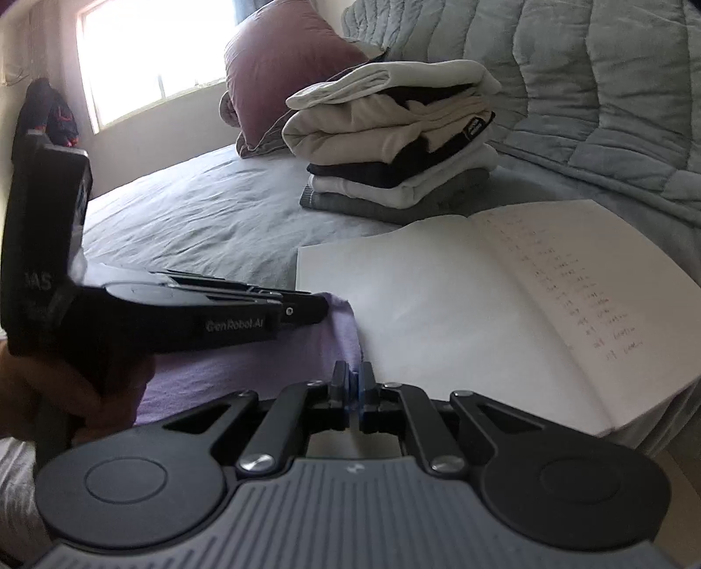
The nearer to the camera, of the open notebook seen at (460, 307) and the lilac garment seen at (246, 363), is the lilac garment.
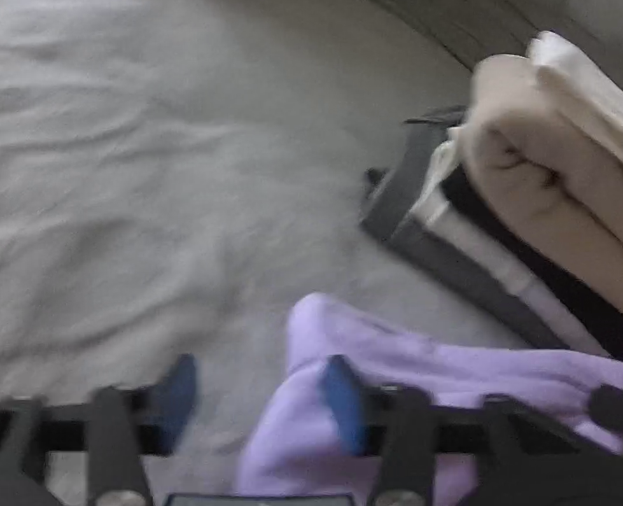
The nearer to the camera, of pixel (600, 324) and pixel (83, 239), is pixel (83, 239).
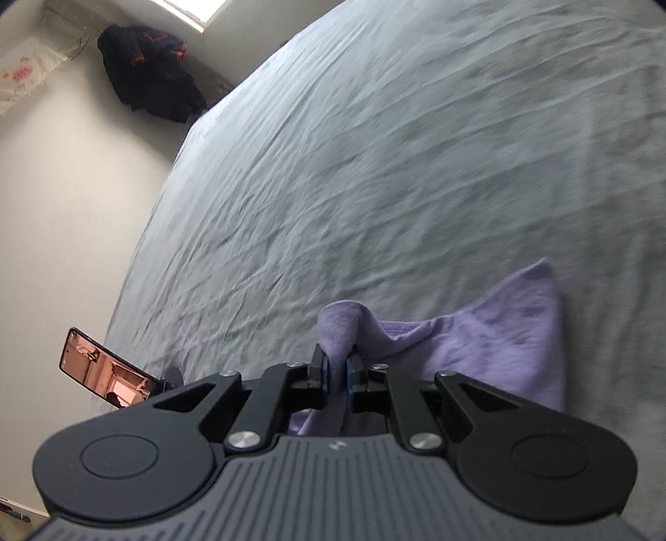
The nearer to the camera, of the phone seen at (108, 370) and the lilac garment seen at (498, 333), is the lilac garment.
